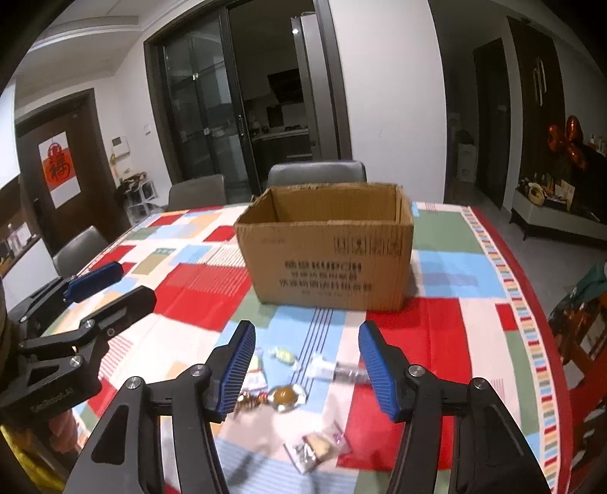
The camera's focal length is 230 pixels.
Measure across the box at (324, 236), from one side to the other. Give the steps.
True span ≈ 20.5 cm
Edges: (324, 184), (324, 307)
Apparent span = 307 - 184 = 123 px
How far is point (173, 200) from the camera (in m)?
0.967
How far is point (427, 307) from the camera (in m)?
0.328
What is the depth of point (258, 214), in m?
0.375
